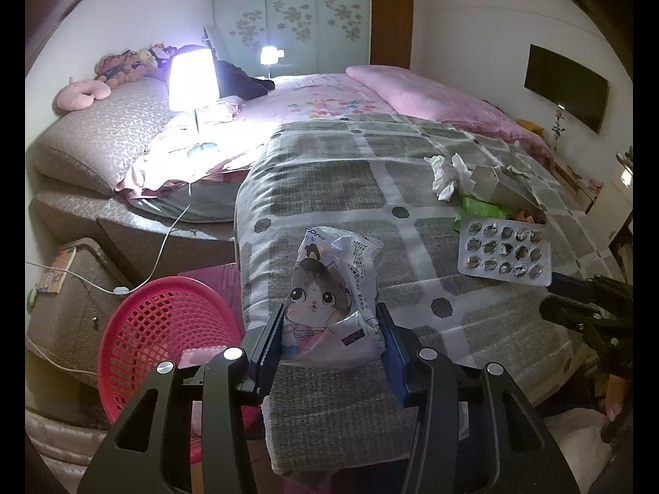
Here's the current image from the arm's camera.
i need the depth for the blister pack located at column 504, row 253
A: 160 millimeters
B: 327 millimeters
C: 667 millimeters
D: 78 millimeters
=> A
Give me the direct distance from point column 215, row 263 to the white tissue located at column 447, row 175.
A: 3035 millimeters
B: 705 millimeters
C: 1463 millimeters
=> B
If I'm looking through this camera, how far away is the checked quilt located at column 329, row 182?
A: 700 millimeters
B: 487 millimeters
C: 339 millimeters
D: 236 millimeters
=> D
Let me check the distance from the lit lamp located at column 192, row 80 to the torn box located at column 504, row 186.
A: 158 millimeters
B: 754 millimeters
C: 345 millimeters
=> B
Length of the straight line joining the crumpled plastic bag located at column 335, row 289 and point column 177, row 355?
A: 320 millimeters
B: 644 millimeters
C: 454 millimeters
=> A
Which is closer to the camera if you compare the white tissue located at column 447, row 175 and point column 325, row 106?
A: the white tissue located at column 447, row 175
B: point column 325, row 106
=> A
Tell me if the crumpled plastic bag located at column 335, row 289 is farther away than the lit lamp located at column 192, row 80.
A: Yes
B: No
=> B
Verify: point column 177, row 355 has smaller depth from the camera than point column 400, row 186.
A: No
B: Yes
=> A
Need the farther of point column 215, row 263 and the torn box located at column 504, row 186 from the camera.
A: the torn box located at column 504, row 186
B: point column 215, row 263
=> B
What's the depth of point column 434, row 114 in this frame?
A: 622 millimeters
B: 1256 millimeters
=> A
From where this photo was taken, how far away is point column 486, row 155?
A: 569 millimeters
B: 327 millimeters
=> B
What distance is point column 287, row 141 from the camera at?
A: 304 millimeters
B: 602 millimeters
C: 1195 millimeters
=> A
